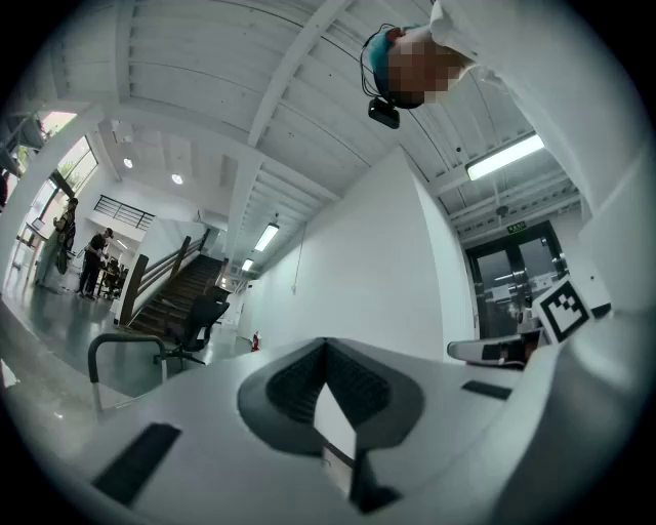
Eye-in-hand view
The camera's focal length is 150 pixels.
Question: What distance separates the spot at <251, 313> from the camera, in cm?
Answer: 425.0 centimeters, roughly.

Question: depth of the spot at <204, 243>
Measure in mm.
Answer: Around 4915 millimeters.

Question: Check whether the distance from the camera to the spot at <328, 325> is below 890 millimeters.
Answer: no

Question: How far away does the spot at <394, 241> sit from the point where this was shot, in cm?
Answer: It's 109.0 centimeters away.

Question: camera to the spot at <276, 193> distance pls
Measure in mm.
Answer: Roughly 2161 millimeters.

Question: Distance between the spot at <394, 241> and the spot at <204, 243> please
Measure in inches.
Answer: Close to 254.0 inches.

